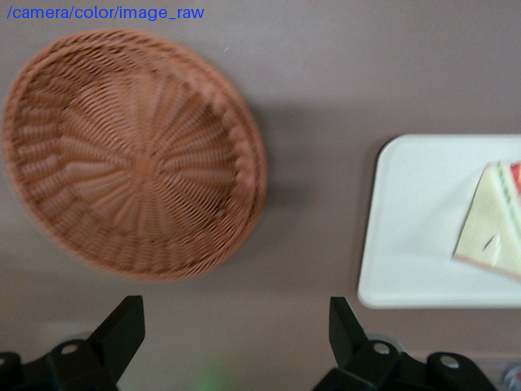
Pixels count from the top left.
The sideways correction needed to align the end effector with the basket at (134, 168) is 14.8 cm left.
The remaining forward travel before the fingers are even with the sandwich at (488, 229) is 27.6 cm.
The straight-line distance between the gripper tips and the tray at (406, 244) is 36.3 cm.
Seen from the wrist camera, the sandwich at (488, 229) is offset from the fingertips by 33.3 cm right.
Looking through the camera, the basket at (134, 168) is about 39.8 cm away.
